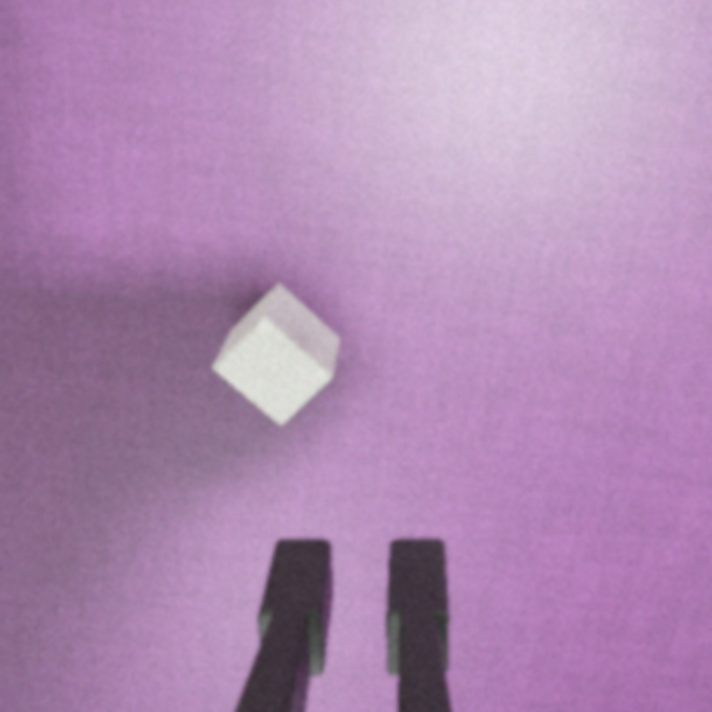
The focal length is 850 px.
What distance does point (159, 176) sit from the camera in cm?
32.0

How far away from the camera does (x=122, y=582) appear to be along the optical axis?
0.393 meters

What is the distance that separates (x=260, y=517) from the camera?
0.376m

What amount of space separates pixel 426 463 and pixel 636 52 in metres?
0.183

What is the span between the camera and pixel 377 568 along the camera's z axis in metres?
0.385

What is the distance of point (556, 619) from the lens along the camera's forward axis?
15.45 inches

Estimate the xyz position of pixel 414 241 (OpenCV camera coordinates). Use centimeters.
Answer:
(2.3, -4.4, 32.5)

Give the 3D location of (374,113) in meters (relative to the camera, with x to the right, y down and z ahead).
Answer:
(0.007, -0.088, 0.307)

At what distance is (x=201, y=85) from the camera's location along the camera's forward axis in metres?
0.307

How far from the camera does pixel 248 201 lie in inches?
12.69

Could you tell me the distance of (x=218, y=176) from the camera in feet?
1.047

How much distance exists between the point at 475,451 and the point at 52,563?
0.196 metres
